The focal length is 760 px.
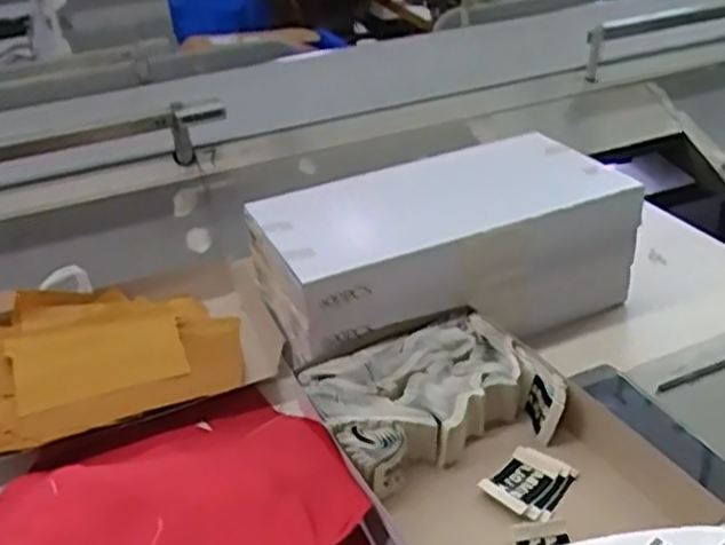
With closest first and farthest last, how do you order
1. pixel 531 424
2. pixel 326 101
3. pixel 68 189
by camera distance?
pixel 531 424, pixel 68 189, pixel 326 101

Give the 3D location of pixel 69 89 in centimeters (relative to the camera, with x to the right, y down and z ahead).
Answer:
(-56.3, -35.0, 146.5)

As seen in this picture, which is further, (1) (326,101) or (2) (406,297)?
(1) (326,101)

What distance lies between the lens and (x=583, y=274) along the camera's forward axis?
0.665 m

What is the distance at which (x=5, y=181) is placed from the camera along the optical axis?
1059 millimetres

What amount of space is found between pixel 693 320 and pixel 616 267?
0.100 m

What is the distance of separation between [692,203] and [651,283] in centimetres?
127.7

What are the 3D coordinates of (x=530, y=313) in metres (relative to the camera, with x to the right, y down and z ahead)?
(0.145, 0.035, 0.659)

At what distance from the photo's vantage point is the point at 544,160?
2.367ft

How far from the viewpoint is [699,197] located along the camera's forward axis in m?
1.885

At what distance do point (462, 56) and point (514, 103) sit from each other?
0.419 meters

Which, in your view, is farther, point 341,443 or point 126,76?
point 126,76

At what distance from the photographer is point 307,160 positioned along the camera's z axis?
3.791 ft

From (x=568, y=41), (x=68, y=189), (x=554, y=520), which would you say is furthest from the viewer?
(x=568, y=41)

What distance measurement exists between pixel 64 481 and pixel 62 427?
0.125 m

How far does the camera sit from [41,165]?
1.081 metres

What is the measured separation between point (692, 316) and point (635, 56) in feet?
2.905

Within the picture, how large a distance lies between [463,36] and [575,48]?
385mm

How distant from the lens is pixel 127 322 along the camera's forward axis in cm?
68.8

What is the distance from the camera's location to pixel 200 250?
108.5 centimetres

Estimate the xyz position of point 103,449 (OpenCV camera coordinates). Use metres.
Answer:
(-0.194, 0.132, 0.570)

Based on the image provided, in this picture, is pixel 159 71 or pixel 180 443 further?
pixel 159 71

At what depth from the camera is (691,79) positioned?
59.13 inches
